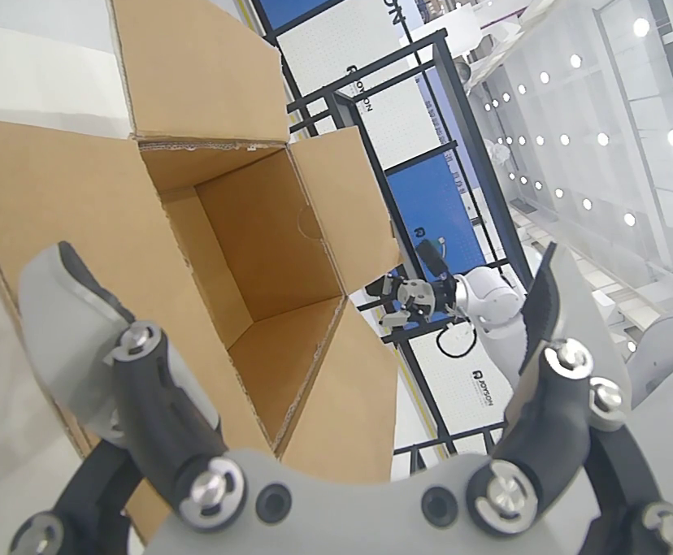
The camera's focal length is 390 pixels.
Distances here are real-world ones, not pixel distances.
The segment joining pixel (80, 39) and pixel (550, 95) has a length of 657 centimetres.
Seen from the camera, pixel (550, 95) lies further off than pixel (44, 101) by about 537 centimetres.
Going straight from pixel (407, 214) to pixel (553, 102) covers 447 centimetres.
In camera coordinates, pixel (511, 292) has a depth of 71 centimetres.
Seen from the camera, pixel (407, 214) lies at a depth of 325 centimetres.
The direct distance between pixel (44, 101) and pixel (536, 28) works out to 699 centimetres.
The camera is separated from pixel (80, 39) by 127 centimetres.
